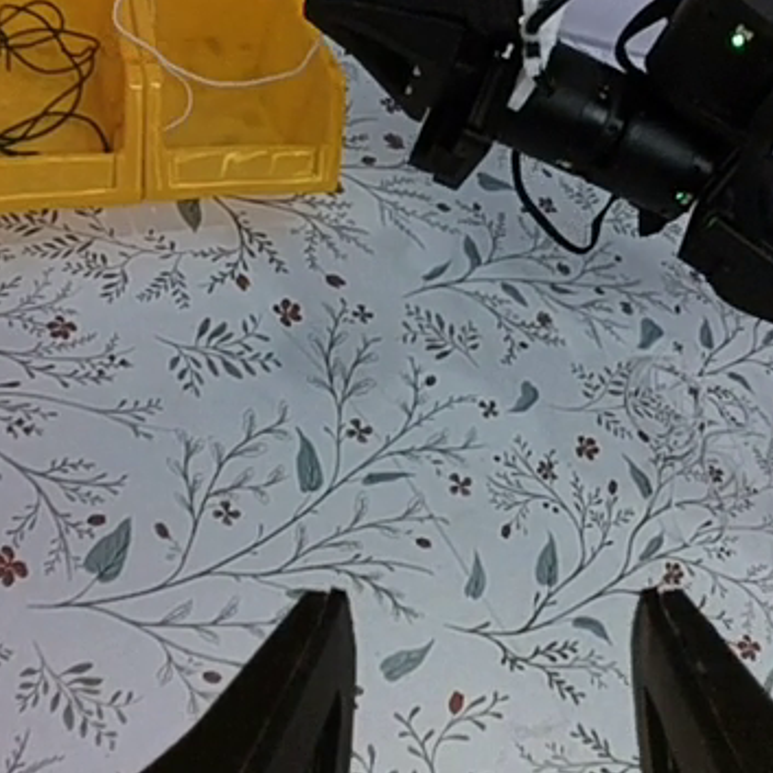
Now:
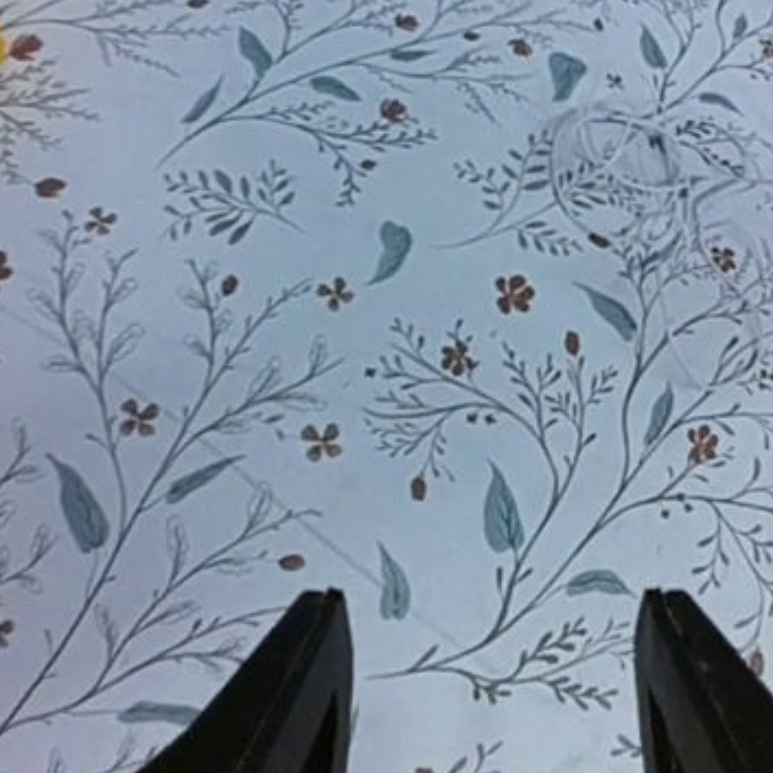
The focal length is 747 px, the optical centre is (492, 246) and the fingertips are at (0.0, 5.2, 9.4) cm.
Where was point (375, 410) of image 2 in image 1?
[494, 480]
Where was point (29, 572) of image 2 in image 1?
[263, 489]
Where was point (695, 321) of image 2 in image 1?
[688, 503]
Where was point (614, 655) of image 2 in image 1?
[589, 673]
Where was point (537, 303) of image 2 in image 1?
[598, 457]
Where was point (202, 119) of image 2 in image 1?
[434, 280]
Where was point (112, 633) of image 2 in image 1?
[303, 542]
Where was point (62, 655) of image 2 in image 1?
[265, 543]
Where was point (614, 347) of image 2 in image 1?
[635, 498]
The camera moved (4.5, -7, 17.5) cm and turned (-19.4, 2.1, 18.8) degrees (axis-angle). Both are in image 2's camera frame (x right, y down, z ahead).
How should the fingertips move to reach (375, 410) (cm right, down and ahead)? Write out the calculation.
Match in image 1: (494, 480)
Lens distortion: small
With the camera's turn undone = (494, 480) rotated by (19.4, -2.1, -18.8) degrees = (499, 216)
Parallax in y = 216 - 410 = -194 px
Pixels from centre = 216 - 246 = -30 px
Depth = (focal length * move down - pixels from centre * move ahead) / parallax = (747 * (-7) - (-30) * 17.5) / (-194) = (-5229 - (-525)) / (-194) = -4704 / (-194) = 24.2 cm
Right of the camera ~ -3.9 cm
Down from the camera ~ 5.5 cm
From the fingertips = (right, down, depth) - fingertips = (-3.9, 5.5, 24.2) - (0.0, 5.2, 9.4) = (-3.9, 0.3, 14.8) cm
Would closing now pinch that exact spot? no
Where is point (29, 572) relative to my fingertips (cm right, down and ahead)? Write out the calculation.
Match in image 1: (263, 489)
Lens distortion: too large to triangulate
Depth ~ 18.9 cm
Right of the camera ~ -14.6 cm
Down from the camera ~ 10.3 cm
From the fingertips = (right, down, depth) - fingertips = (-14.6, 10.3, 18.9) - (0.0, 5.2, 9.4) = (-14.6, 5.1, 9.5) cm
Would closing now pinch that exact spot? no
